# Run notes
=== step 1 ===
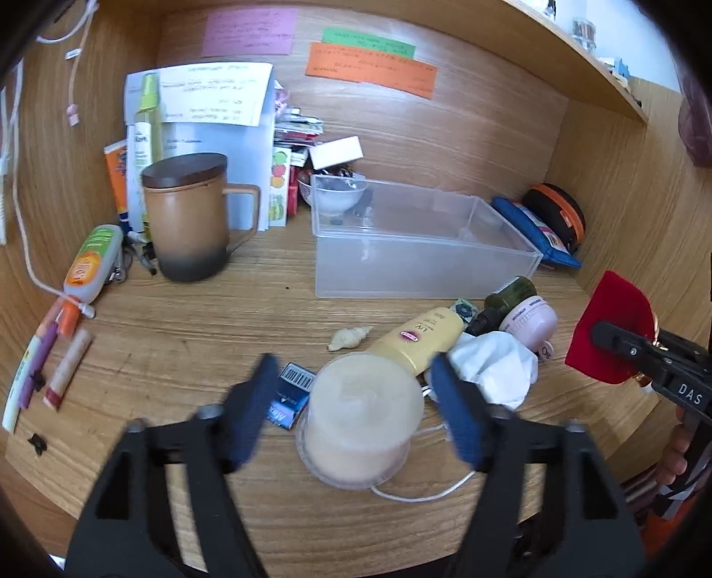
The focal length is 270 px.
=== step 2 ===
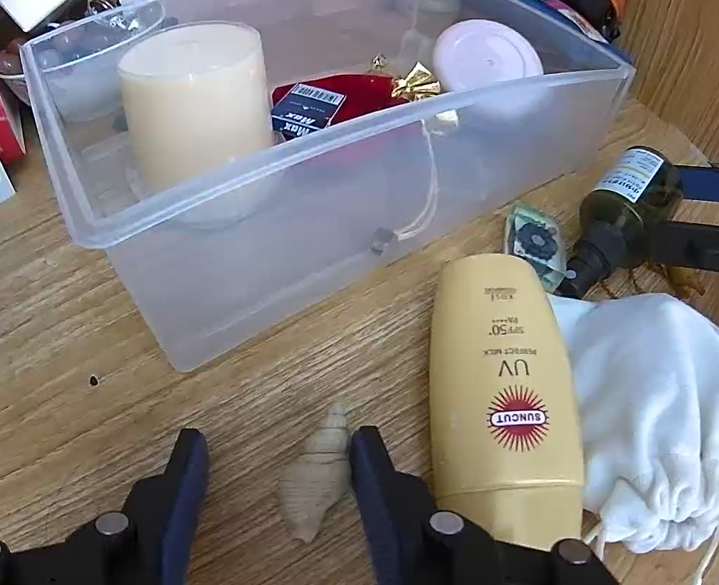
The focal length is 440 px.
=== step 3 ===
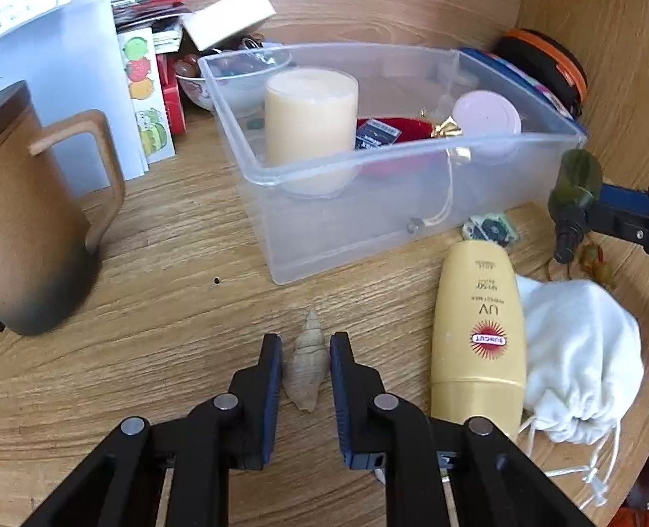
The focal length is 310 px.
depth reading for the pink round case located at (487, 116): 20 cm
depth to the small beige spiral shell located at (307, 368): 12 cm
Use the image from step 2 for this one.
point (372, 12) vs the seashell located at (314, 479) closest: the seashell located at (314, 479)
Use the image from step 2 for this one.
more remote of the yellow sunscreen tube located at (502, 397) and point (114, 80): point (114, 80)
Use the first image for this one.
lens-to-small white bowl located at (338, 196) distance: 36 cm
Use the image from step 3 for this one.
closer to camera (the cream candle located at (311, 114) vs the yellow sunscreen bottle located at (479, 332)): the yellow sunscreen bottle
